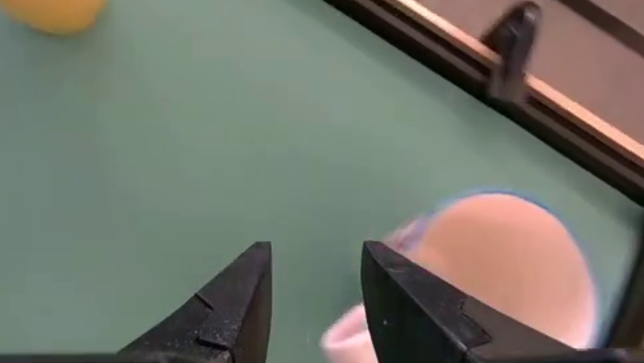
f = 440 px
Quick one: depth of point 133,93?
(A) 40.7 cm (B) 27.8 cm (C) 19.0 cm (D) 59.5 cm
(B)
What is the distance between the camera and point 506,121?
(A) 46.0 cm (B) 92.5 cm (C) 32.4 cm (D) 65.2 cm
(C)
Please estimate how far the pale mug located at 502,284 lies from point 133,93.
(A) 106.7 cm (B) 51.0 cm (C) 24.4 cm
(C)
Is the camera closer to point 221,158 than to the pale mug located at 502,284?
(A) No (B) Yes
(A)
Please estimate how far point 297,24 lies from point 221,158.
(A) 2.6 cm (B) 11.3 cm (C) 4.3 cm (D) 7.0 cm
(B)
Estimate the distance between the camera and point 234,154.
(A) 28.1 cm (B) 13.6 cm (C) 58.1 cm (D) 6.6 cm
(A)
Which of point 297,24 and point 631,12 is at the front, depth-wise?
(A) point 631,12 (B) point 297,24
(B)
